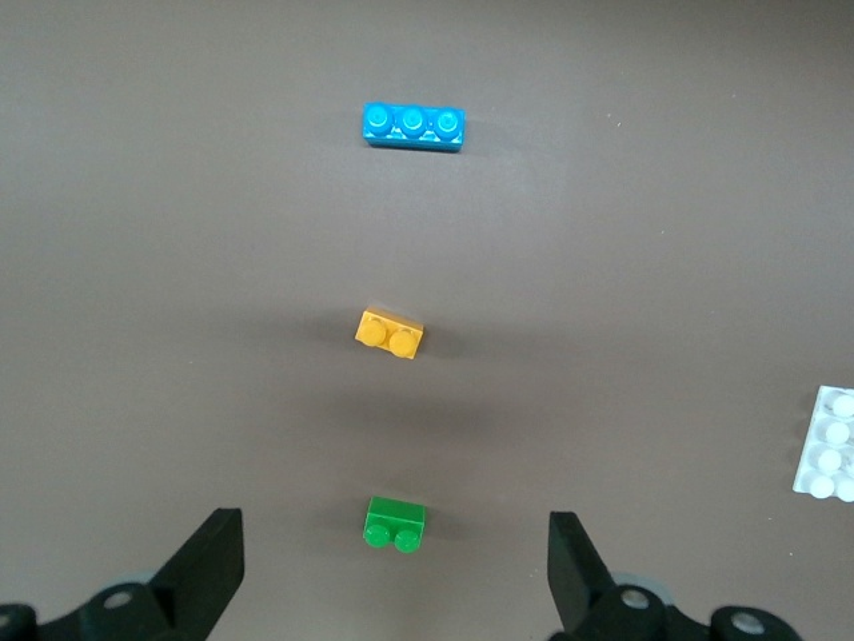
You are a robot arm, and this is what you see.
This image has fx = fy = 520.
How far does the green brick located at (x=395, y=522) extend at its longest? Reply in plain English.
Somewhere around 65 millimetres.

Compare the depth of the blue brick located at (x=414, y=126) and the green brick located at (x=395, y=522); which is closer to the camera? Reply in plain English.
The blue brick is closer.

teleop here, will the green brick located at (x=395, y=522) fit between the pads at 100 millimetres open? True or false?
True.

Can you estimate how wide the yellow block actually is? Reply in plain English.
Around 37 millimetres, I'd say.

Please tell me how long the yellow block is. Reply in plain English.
Probably 63 millimetres.

